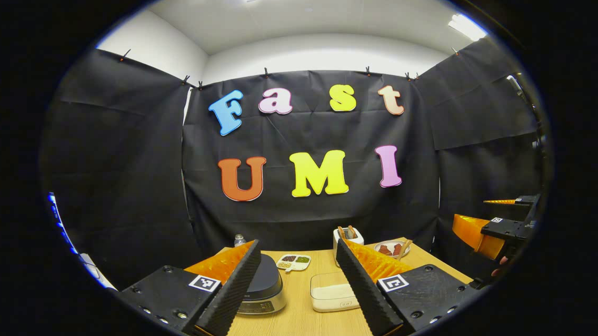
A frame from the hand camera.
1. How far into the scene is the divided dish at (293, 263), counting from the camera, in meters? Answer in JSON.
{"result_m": 0.657}
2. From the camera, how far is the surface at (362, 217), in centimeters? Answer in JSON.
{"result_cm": 91.4}
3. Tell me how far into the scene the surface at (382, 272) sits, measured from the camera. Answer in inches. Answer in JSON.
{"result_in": 3.0}
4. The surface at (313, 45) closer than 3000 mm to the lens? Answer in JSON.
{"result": true}
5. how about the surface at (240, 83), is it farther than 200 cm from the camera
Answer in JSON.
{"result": false}
